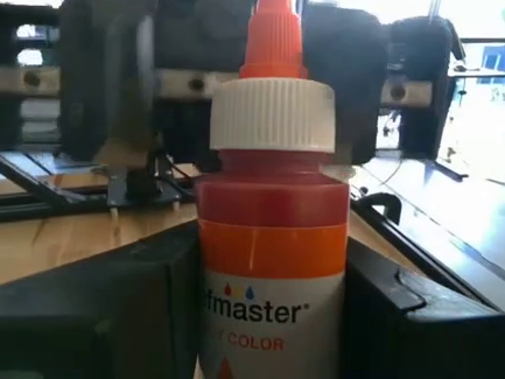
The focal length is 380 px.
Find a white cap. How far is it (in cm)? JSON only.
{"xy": [273, 111], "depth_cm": 7.5}
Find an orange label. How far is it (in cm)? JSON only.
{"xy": [258, 252], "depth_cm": 7.2}
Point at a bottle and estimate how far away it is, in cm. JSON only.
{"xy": [273, 205], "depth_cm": 7.0}
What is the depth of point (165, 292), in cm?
6.3
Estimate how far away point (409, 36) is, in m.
0.156
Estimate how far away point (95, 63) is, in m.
0.126
